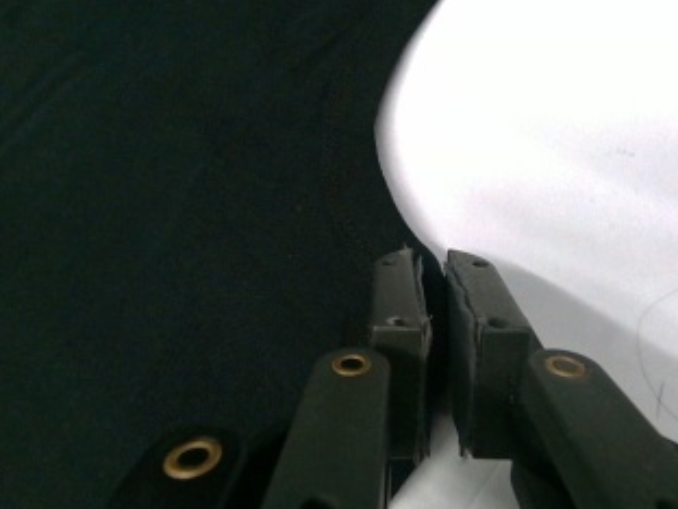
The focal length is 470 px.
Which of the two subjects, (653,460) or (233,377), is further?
(233,377)

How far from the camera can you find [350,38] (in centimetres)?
15.6

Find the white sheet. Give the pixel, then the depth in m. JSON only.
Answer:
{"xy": [629, 157], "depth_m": 0.111}

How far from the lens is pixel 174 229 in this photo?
0.479 ft

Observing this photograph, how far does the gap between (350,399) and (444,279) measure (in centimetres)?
4.2

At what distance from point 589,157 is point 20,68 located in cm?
22.7

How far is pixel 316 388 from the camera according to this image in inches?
2.56

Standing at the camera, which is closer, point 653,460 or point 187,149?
point 653,460

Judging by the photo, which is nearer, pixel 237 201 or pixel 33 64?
pixel 237 201

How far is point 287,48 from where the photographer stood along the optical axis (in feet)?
0.53

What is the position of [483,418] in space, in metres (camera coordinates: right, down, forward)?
(0.023, 0.026, 0.072)

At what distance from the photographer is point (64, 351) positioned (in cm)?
14.1

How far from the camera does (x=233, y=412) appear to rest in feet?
0.38

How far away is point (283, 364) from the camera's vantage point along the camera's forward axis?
11.7 centimetres

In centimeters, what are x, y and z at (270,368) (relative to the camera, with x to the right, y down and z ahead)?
(-1.7, 2.8, 11.8)

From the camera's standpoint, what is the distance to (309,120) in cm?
14.6

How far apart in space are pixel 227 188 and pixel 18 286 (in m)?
0.07

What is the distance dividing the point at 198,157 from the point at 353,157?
5.2 centimetres
